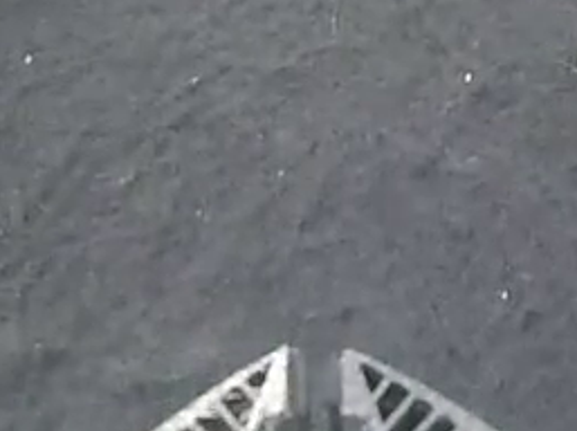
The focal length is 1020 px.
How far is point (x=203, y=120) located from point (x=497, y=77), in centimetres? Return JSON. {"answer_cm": 5.9}
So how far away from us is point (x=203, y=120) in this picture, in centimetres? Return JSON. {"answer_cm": 20.1}
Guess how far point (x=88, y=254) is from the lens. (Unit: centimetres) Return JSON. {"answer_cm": 19.3}
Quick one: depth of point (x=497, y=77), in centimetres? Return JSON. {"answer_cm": 20.4}
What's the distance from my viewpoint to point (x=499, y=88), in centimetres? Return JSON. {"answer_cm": 20.3}
